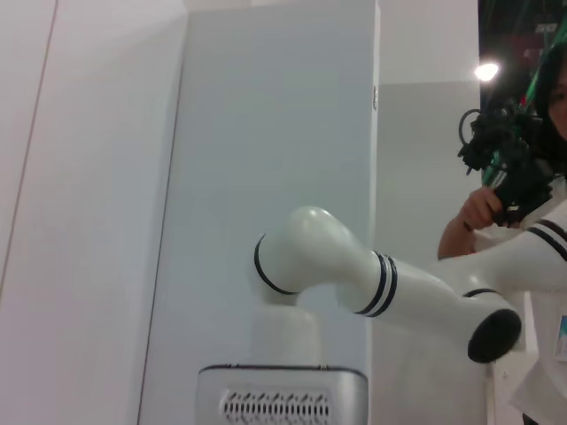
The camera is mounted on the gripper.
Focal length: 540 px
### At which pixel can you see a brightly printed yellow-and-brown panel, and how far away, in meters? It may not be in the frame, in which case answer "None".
None

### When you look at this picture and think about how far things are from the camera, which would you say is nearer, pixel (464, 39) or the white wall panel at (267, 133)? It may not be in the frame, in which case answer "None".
the white wall panel at (267, 133)

